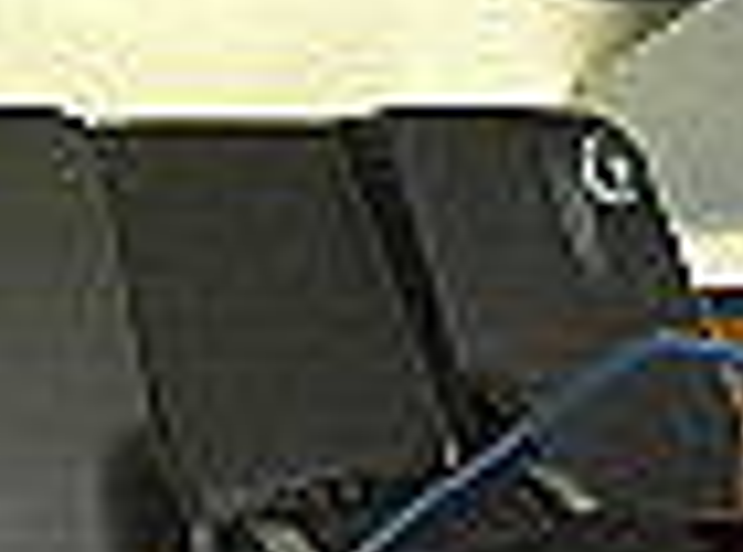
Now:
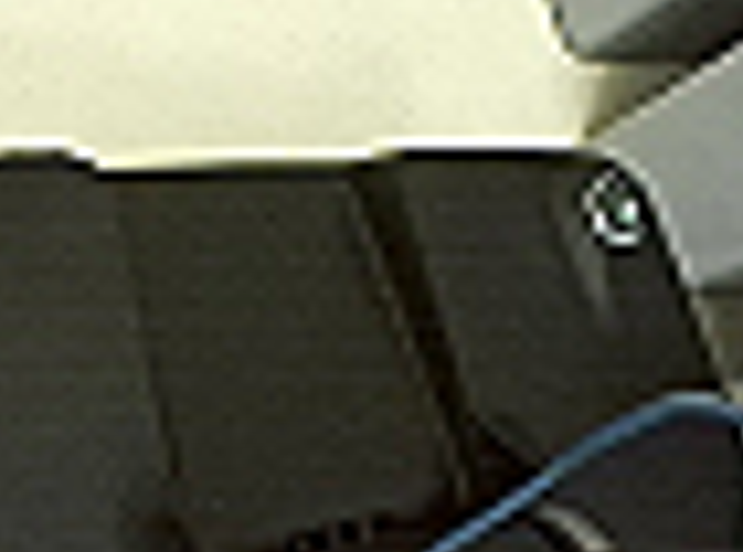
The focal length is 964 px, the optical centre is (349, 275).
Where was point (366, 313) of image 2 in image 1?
[354, 271]
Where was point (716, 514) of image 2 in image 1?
[706, 472]
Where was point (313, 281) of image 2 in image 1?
[300, 239]
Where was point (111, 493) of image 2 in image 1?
[94, 449]
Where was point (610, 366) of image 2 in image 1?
[600, 326]
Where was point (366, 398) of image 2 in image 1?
[353, 356]
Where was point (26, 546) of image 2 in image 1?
[7, 502]
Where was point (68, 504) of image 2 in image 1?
[50, 460]
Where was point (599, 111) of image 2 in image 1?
[591, 75]
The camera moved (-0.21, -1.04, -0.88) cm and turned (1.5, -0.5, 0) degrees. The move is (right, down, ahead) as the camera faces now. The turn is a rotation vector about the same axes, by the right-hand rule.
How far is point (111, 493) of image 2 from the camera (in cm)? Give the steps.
Match in image 1: (94, 449)
Lens distortion: small
Without the rotation = (94, 449) rotated by (-1.5, 0.5, 0) degrees = (102, 475)
Disparity in y = 475 - 493 = -18 px
Pixels from centre = 475 - 275 = 200 px
Depth = (focal length * move down - pixels from centre * move ahead) / disparity = (964 * (-1.04) - 200 * (-0.88)) / (-18) = (-1002.56 - (-176)) / (-18) = -826.56 / (-18) = 45.9 cm
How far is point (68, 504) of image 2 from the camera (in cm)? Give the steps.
Match in image 1: (50, 460)
Lens distortion: small
Without the rotation = (50, 460) rotated by (-1.5, 0.5, 0) degrees = (58, 486)
Disparity in y = 486 - 504 = -18 px
Pixels from centre = 486 - 275 = 211 px
Depth = (focal length * move down - pixels from centre * move ahead) / disparity = (964 * (-1.04) - 211 * (-0.88)) / (-18) = (-1002.56 - (-185.68)) / (-18) = -816.88 / (-18) = 45.4 cm
